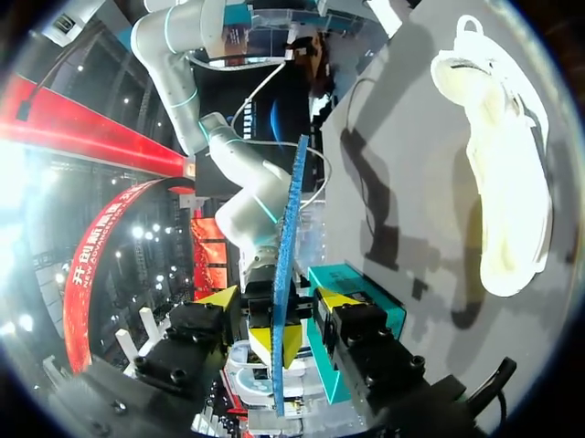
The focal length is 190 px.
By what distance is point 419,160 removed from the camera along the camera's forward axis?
286 millimetres

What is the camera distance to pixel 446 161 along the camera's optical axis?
0.22 meters

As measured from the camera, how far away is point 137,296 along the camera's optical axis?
3.87 m

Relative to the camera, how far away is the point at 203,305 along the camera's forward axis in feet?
0.27

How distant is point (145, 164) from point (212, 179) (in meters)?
3.37

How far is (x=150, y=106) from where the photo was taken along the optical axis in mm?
4012

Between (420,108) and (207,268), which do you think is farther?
(207,268)

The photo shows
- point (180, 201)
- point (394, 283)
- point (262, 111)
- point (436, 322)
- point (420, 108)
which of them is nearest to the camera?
point (436, 322)

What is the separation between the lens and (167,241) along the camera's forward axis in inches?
218.49

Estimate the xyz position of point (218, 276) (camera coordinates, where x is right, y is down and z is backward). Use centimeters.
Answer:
(-247.2, 215.4, -659.9)

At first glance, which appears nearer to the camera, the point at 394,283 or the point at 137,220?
the point at 394,283

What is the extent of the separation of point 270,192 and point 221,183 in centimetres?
203.5

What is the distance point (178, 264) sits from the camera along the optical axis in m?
6.16

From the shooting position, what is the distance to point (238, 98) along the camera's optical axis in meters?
2.08

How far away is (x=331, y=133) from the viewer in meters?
0.76

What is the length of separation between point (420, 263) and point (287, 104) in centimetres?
253.1

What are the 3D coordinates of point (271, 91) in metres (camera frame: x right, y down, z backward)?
(-0.191, -1.703, -2.194)

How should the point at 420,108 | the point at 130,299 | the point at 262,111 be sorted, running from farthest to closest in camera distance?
the point at 130,299, the point at 262,111, the point at 420,108

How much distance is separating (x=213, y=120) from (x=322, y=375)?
0.83 meters

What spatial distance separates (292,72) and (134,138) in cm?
393.5

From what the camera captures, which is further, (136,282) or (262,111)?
(136,282)

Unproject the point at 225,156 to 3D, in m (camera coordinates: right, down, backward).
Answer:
(-0.147, -0.150, -0.435)

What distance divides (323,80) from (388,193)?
3.48 metres
